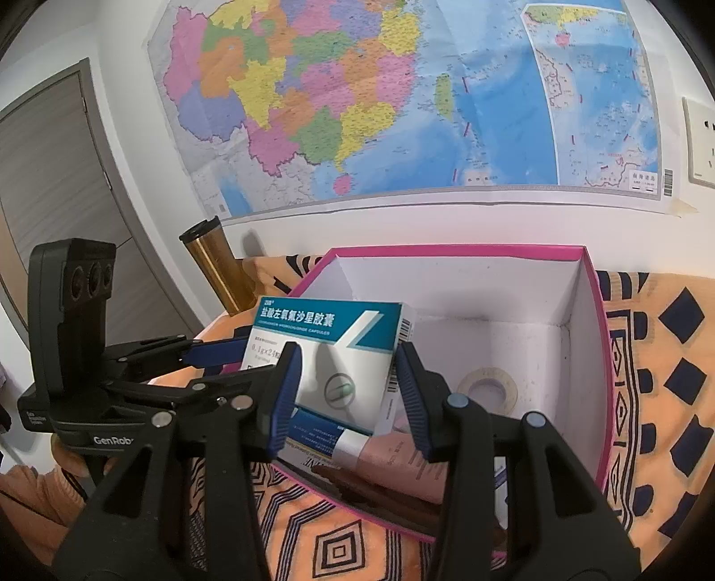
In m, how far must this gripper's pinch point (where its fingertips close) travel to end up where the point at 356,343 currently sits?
0.008

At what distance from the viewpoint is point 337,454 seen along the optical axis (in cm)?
18.1

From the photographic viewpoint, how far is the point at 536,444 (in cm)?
5.1

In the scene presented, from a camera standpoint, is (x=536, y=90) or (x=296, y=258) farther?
(x=296, y=258)

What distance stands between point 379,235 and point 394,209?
53 mm

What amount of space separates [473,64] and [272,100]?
28.3 centimetres

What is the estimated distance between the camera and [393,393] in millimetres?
120

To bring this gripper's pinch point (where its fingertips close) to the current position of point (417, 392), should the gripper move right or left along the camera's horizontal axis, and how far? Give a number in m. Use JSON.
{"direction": "right", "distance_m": 0.022}

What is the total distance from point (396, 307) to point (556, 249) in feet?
0.586

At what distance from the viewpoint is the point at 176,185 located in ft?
2.320

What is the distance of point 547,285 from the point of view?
0.218m

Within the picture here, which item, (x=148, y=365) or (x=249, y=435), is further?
(x=148, y=365)

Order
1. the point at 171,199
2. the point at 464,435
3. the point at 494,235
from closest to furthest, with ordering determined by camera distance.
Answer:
the point at 464,435, the point at 494,235, the point at 171,199

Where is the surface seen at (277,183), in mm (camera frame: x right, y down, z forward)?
(-118, -166, 441)

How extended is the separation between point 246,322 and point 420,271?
0.337m

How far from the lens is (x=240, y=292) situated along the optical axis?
0.516 m

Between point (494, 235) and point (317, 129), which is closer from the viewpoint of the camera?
point (494, 235)

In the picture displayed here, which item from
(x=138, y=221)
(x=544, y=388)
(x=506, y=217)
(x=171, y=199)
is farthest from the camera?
(x=138, y=221)

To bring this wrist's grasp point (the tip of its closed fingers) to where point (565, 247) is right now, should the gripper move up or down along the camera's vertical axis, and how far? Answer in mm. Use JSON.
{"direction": "up", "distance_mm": 65}

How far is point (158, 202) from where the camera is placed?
2.986 ft

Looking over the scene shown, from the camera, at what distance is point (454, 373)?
256 mm

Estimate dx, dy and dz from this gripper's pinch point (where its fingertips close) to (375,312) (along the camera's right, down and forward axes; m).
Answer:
(0.013, -0.021, 0.004)

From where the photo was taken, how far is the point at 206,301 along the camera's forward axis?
125.6cm

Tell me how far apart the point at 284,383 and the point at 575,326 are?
0.265m

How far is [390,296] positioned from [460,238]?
0.374 feet

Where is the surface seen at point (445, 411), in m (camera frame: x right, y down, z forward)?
(0.030, 0.039, 0.072)

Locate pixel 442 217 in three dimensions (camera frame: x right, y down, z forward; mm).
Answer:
(114, -76, 310)
